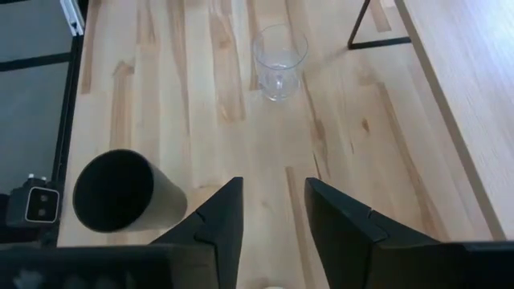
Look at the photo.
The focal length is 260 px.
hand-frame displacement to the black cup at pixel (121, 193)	left by 163 mm, down by 99 mm, forward by 160 mm
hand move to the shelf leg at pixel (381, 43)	right by 197 mm, up by 61 mm, forward by 369 mm
